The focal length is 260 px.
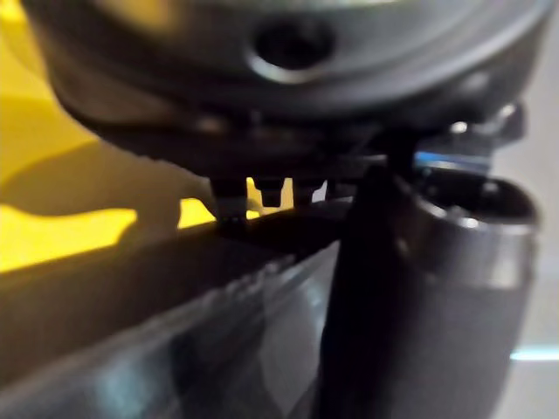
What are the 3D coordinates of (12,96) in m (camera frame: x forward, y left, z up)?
(0.076, 0.083, 0.038)

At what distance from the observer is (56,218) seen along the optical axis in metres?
0.083

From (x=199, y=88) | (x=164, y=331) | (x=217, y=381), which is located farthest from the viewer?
(x=217, y=381)

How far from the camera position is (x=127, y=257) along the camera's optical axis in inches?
3.28

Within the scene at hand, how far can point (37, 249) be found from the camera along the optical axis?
0.079 metres

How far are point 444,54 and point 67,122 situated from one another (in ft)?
0.356

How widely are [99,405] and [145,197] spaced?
7.1 centimetres

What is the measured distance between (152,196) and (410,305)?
4.00 inches

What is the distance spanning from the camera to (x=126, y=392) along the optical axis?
64 millimetres

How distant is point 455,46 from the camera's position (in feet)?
0.128

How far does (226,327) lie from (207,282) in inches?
0.71

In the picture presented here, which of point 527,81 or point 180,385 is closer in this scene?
point 527,81

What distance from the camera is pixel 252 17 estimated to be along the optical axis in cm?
3.7

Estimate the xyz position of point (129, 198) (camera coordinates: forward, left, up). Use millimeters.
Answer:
(101, 62, 10)

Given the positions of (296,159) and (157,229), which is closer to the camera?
(296,159)

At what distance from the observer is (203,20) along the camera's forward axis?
37 millimetres

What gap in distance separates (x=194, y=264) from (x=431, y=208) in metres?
0.068

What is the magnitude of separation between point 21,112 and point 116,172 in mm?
30

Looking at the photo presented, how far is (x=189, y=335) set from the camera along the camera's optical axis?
0.074 meters

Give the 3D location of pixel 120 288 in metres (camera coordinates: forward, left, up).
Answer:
(0.074, 0.048, -0.018)

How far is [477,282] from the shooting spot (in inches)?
1.78

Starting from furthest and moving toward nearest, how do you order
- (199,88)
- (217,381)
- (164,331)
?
(217,381)
(164,331)
(199,88)

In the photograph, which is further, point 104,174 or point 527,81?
point 104,174
